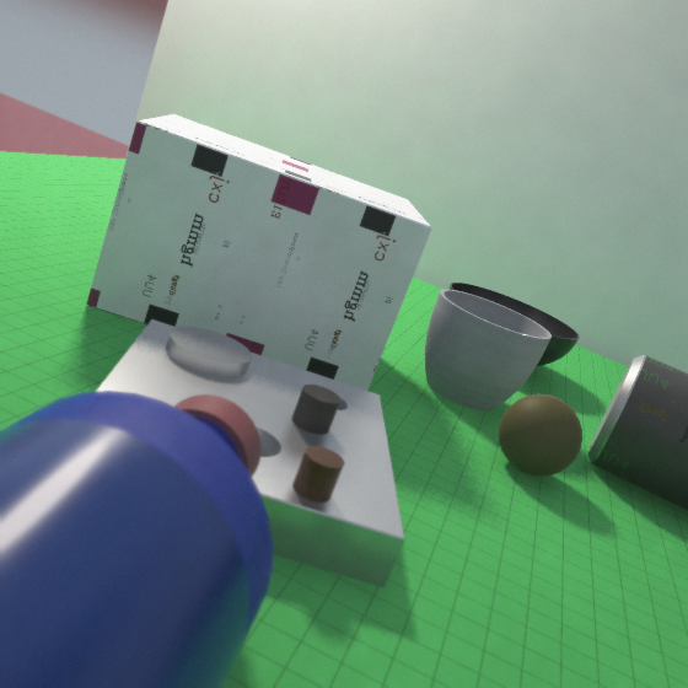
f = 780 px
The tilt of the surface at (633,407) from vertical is 20°.
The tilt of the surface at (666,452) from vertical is 4°.
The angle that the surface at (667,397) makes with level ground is 48°.
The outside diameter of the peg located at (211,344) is 0.035 meters.
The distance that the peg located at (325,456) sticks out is 0.013 meters.
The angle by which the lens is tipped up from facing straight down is 74°.
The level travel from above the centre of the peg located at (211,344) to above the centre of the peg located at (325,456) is 0.098 meters.
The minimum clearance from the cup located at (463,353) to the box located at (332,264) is 0.031 meters.
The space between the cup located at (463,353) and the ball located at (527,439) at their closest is 0.039 meters.
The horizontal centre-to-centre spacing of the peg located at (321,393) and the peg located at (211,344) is 0.057 meters.
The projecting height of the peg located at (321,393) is 0.013 meters.
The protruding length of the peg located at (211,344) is 0.006 meters.
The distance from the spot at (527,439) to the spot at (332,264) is 0.125 meters.
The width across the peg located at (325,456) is 0.013 meters.
